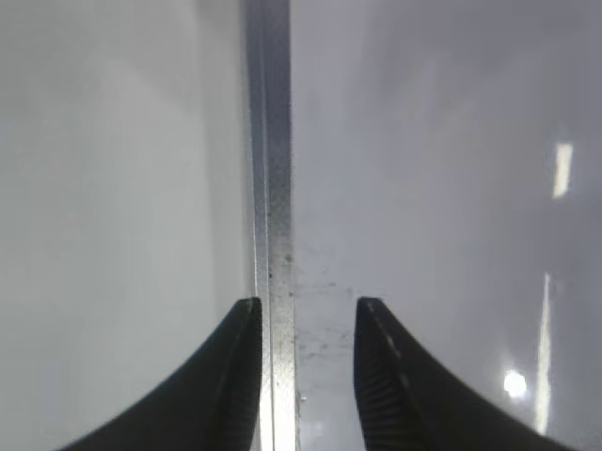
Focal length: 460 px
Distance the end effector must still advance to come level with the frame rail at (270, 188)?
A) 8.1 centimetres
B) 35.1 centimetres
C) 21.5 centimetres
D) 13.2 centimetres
A

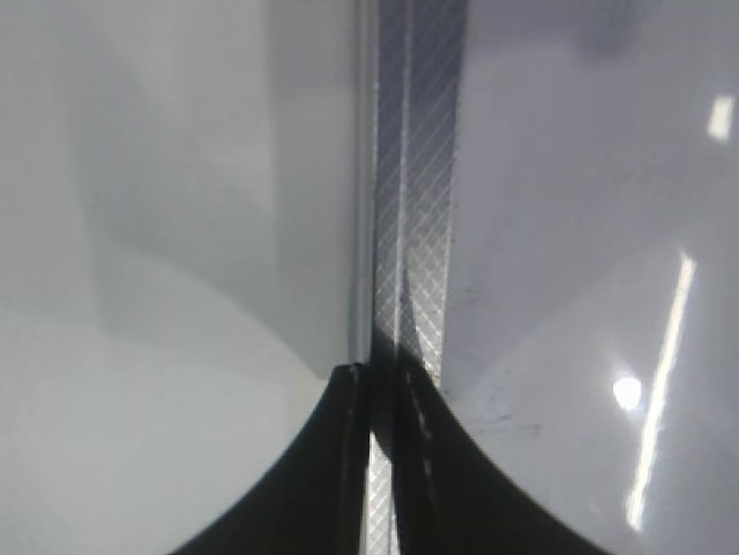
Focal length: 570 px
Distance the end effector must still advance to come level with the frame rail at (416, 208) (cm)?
0.7 centimetres

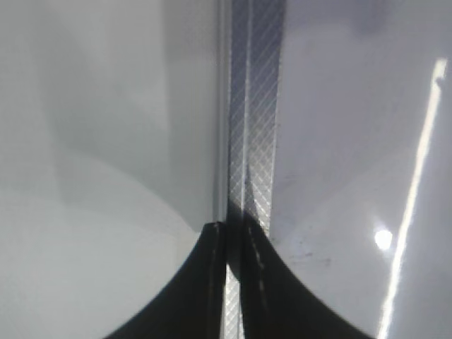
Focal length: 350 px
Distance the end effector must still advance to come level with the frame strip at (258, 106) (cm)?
0.7 centimetres

